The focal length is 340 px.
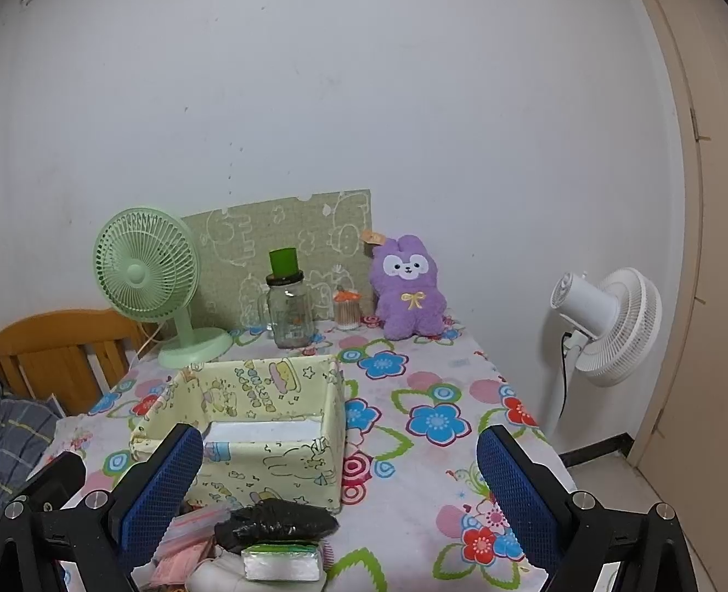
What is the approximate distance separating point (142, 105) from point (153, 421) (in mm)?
727

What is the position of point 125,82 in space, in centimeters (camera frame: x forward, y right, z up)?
(55.0, -55.8, 54.9)

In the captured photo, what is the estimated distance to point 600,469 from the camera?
99.0cm

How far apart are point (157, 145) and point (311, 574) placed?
2.720ft

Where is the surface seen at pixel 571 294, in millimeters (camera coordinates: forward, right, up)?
(622, 441, 15)

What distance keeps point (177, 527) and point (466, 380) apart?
421 mm

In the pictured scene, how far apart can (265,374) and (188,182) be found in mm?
523

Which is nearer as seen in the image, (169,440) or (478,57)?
(169,440)

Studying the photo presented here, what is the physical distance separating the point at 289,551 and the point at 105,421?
443 mm

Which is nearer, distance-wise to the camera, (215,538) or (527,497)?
(527,497)

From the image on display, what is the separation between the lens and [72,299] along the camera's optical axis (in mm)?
688

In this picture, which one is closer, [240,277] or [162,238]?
[162,238]

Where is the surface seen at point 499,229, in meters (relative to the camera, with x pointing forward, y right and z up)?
(0.742, 0.318, 0.160)

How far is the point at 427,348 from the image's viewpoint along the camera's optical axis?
0.590 meters

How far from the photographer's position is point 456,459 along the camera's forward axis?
0.327 meters

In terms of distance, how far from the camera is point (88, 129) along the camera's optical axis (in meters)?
0.570

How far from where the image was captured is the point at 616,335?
57.7 cm

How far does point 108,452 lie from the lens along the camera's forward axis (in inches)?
13.27

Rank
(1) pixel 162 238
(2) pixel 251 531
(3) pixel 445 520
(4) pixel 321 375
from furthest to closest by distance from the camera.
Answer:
1. (1) pixel 162 238
2. (4) pixel 321 375
3. (3) pixel 445 520
4. (2) pixel 251 531

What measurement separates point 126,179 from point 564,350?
1105mm

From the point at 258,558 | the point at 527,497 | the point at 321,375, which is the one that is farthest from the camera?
the point at 321,375

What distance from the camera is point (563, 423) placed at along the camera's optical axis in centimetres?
94.6

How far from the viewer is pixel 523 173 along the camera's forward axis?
27.71 inches
